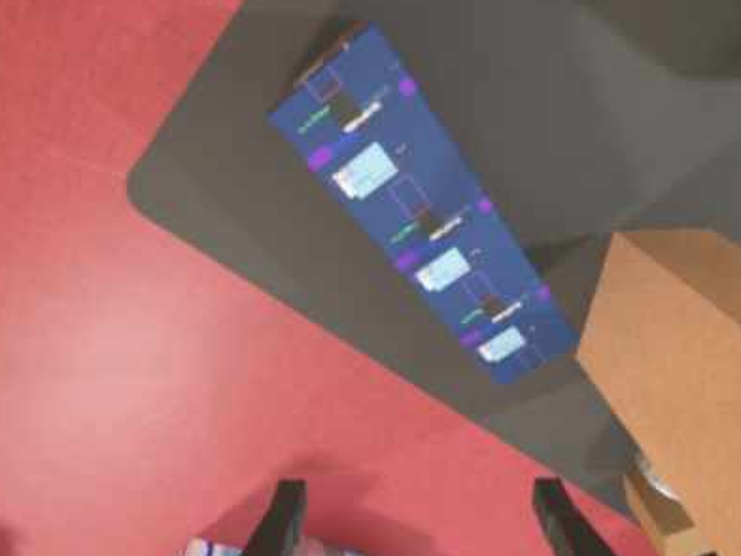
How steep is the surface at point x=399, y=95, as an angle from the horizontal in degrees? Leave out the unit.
0
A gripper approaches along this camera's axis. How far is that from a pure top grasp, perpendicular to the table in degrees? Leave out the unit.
30
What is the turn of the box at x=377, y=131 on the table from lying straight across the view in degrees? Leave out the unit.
52
